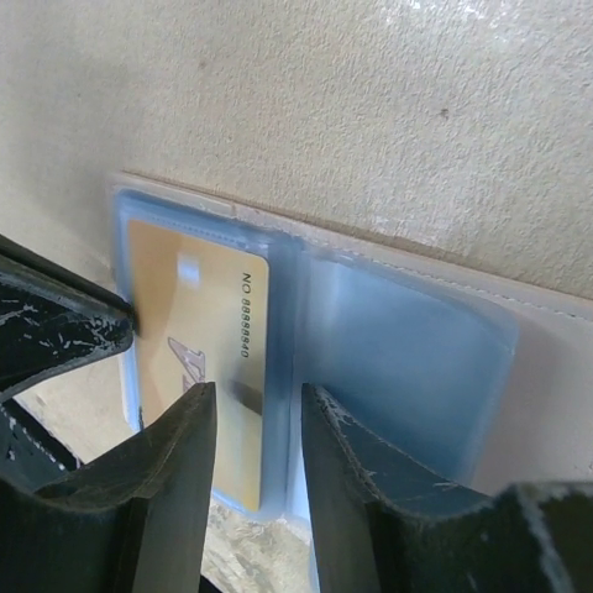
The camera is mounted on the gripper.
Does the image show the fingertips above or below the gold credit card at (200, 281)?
Below
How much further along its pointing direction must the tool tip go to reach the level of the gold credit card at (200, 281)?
2.7 cm
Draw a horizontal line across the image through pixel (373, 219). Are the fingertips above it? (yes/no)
No
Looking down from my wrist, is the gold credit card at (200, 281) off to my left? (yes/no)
Yes
